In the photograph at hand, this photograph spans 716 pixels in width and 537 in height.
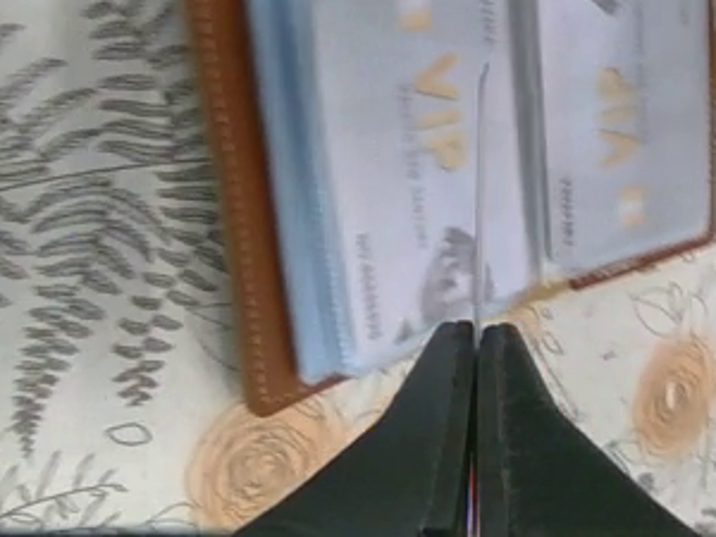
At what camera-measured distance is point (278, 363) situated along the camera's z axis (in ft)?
0.737

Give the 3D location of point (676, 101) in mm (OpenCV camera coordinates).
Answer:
(88, -46, 272)

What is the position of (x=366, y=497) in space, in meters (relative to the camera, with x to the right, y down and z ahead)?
(0.001, 0.019, 0.085)

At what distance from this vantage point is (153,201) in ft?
0.694

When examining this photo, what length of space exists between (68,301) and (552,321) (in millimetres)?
134

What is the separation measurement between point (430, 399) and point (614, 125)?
173 mm

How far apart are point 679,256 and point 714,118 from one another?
0.157 feet

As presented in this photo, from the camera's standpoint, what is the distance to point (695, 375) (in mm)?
326

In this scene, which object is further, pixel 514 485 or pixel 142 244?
pixel 142 244

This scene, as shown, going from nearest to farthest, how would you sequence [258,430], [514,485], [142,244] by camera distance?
[514,485]
[142,244]
[258,430]

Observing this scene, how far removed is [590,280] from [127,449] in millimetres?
130

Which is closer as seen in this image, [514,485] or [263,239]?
[514,485]

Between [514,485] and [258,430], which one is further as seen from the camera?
[258,430]

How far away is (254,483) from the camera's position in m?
0.239

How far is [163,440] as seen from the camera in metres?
0.224

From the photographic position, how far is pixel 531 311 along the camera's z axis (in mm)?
278

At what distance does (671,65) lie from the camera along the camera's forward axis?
0.268 meters

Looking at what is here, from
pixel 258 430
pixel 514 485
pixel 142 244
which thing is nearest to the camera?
pixel 514 485

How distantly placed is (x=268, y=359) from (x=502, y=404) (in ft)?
0.394

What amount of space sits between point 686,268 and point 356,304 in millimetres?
134

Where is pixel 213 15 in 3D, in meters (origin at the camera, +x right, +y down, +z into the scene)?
(-0.027, -0.049, 0.201)

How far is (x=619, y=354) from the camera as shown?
0.302 m

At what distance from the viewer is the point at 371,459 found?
0.095 m
